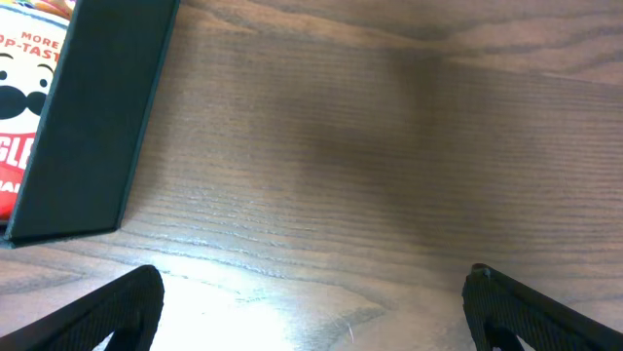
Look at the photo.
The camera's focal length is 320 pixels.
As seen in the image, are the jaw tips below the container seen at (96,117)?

Yes

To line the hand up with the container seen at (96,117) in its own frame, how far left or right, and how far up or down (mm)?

114 mm to the left, then 29 mm up

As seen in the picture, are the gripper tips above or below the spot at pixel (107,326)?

Above

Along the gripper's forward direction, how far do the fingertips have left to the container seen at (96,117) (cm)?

About 9.2 cm

